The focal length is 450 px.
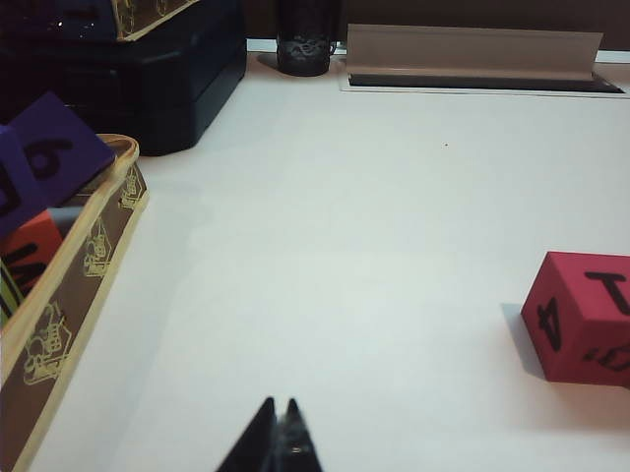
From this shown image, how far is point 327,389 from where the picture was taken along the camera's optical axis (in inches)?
9.12

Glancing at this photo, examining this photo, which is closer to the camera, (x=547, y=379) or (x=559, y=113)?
(x=547, y=379)

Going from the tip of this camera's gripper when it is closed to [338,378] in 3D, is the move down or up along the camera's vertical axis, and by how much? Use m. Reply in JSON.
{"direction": "down", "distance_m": 0.037}

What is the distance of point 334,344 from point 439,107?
39.3 cm

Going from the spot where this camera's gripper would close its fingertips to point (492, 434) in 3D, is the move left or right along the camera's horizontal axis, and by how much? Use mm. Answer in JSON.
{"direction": "right", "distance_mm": 90}

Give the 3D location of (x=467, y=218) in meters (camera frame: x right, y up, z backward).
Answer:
(0.116, 0.015, -0.360)

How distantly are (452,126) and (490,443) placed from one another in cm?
37.7

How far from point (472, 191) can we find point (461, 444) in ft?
0.789

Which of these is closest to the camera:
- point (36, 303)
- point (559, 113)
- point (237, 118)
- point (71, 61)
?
point (36, 303)

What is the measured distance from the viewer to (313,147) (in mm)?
454

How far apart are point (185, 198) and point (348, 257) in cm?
15.2

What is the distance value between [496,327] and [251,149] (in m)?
0.288

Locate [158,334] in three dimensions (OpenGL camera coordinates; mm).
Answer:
(-95, -56, -258)

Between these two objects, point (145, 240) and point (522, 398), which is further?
point (145, 240)

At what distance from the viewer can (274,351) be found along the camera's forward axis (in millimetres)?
250

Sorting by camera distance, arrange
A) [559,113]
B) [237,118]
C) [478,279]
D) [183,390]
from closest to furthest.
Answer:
[183,390]
[478,279]
[237,118]
[559,113]

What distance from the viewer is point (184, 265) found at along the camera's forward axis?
30.7 centimetres

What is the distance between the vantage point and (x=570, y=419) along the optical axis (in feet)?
0.728

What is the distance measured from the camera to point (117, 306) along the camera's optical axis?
0.903 ft

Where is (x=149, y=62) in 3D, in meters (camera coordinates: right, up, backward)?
(-0.145, 0.146, -0.375)

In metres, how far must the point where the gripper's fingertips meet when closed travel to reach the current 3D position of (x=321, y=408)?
0.137

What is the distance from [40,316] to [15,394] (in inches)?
1.36

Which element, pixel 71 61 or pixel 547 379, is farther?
pixel 71 61

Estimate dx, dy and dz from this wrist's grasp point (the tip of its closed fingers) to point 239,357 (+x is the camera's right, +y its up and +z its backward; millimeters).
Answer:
(-37, -29, -152)

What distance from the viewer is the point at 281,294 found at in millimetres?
286

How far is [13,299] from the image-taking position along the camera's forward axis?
0.237 metres

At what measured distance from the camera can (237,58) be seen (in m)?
0.563
